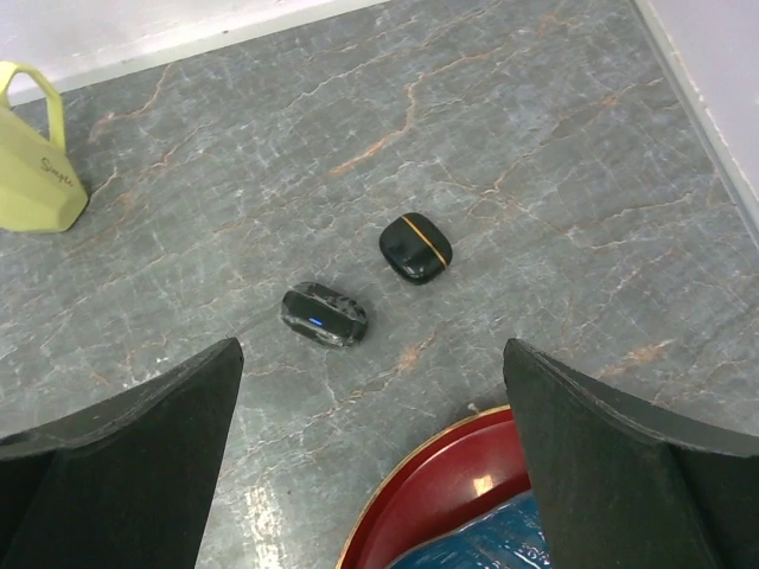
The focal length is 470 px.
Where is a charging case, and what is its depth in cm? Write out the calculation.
Location: (324, 314)
Endpoints: (283, 296), (364, 333)
Size in the image = √((364 - 283)² + (333 - 296)²) = 89 px
Real size ≈ 6.5 cm
Depth = focal length · real size / size in the image = 470 · 6.5 / 89 = 34.3 cm
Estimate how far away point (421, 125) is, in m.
0.395
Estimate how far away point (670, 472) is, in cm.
6.5
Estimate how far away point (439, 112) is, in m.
0.397
